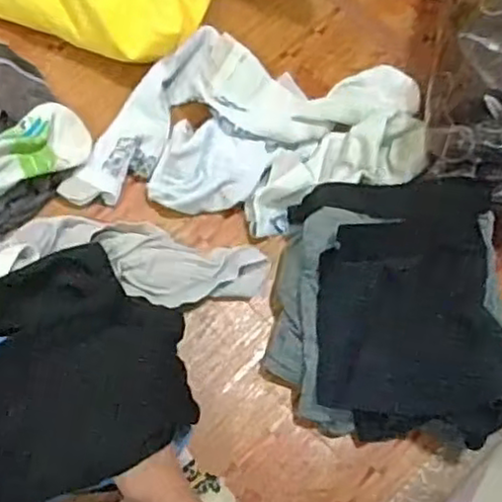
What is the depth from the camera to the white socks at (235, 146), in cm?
75.2
